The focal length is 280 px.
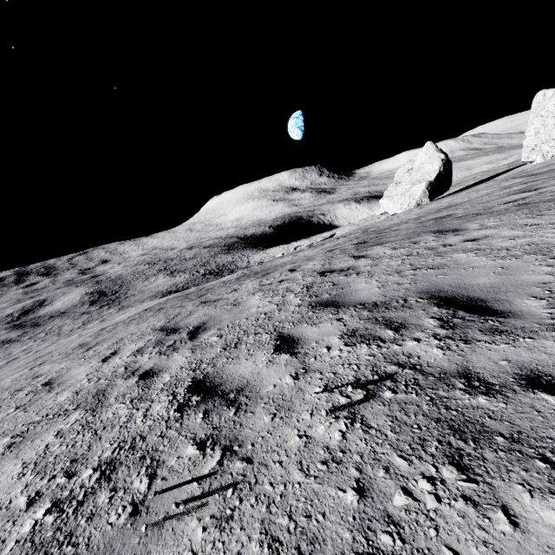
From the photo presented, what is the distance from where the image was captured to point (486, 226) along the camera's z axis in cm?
552

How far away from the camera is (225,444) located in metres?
2.00

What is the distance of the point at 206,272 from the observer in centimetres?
6800

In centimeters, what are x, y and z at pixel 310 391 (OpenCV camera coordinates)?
(28, 94, 230)

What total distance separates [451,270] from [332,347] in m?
2.31

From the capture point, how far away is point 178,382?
3.19m

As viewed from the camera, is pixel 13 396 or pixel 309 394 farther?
pixel 13 396

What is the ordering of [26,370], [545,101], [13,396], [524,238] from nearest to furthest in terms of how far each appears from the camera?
[524,238] < [13,396] < [26,370] < [545,101]

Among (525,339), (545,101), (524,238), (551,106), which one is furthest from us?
(545,101)

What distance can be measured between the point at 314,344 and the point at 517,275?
8.02 ft

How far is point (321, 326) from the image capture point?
3.49 metres

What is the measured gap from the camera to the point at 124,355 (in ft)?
16.9

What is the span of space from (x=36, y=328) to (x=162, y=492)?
67.0 m

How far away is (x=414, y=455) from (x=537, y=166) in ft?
70.2

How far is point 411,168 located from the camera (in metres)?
28.7

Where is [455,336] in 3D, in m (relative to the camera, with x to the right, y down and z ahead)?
(1.54, 0.51, 2.40)

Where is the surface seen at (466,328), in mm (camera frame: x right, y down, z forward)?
(1679, 452, 2471)

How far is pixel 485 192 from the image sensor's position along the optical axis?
12289 mm

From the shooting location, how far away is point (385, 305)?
349cm

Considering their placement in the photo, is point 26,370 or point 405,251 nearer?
point 405,251

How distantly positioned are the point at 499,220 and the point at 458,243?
133 cm

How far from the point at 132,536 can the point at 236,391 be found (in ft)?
4.04

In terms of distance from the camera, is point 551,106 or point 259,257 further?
point 259,257
